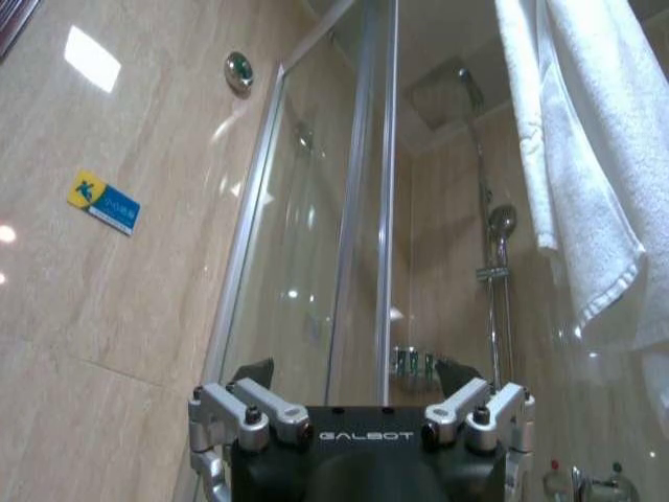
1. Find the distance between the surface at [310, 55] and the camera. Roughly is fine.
Roughly 1.07 m from the viewpoint.
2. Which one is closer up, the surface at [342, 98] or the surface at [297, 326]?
The surface at [297, 326] is in front.
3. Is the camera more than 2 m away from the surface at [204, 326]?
nope
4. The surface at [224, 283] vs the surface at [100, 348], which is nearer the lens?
Closer: the surface at [100, 348]
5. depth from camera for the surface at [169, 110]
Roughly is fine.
It's 0.87 m away.
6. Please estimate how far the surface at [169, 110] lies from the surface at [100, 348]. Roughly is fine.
It's about 0.46 m.
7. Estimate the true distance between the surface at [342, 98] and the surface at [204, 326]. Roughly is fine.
approx 0.55 m
